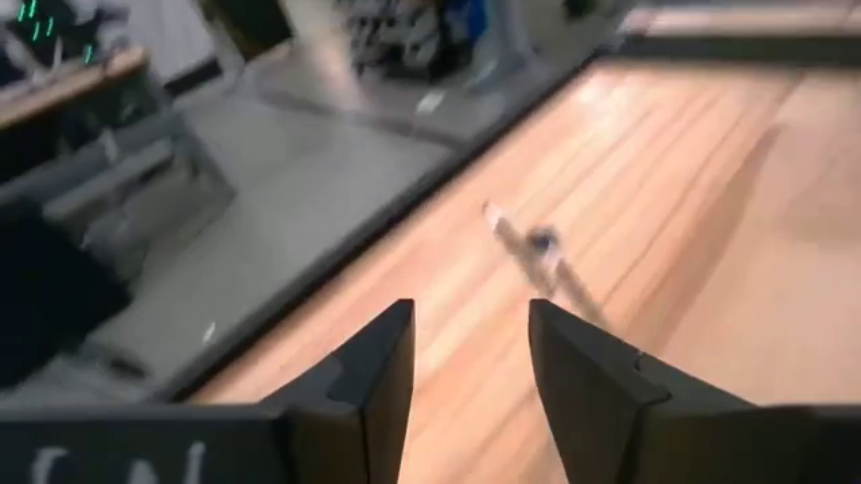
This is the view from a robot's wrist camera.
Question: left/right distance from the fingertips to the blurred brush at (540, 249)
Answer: Right by 3.3 inches.

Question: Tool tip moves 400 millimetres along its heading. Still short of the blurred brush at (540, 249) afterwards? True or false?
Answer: False.

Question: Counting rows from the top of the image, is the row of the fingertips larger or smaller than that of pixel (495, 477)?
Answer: Smaller.

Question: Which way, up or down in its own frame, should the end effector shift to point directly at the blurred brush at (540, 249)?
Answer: Down.

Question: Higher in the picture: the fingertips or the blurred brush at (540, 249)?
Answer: The blurred brush at (540, 249).

